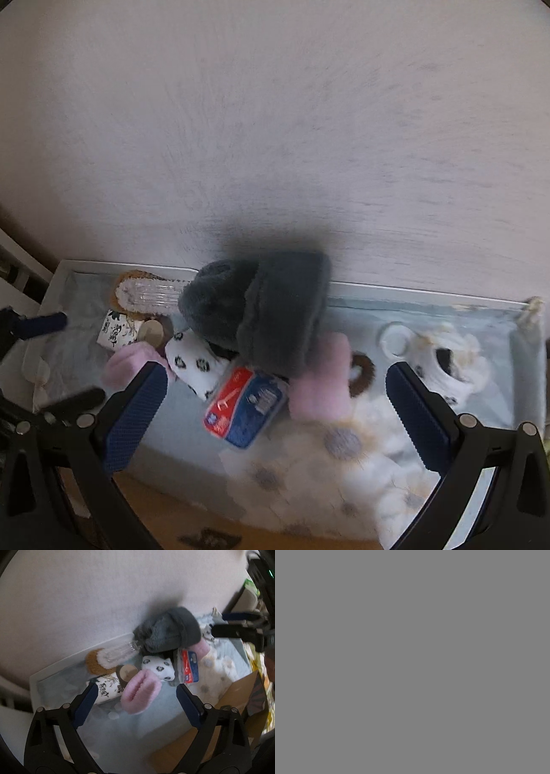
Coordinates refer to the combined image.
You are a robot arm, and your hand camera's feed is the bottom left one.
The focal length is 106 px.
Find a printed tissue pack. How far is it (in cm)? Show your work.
Location: (108, 689)
Endpoints: (102, 675), (109, 700)
Size in pixels = sqrt((109 - 102)**2 + (700 - 675)**2) = 26 px
True size ~ 4.4 cm
Depth = focal length * true size / size in pixels = 106 * 4.4 / 26 = 17.9 cm
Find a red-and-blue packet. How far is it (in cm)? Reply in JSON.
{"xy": [188, 667], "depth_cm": 17.9}
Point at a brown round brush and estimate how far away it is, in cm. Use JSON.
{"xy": [96, 662], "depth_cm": 17.9}
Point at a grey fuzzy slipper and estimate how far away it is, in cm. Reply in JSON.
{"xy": [170, 630], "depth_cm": 17.3}
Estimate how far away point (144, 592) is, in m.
0.133
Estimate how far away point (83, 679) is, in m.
0.177
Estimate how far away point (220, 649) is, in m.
0.264
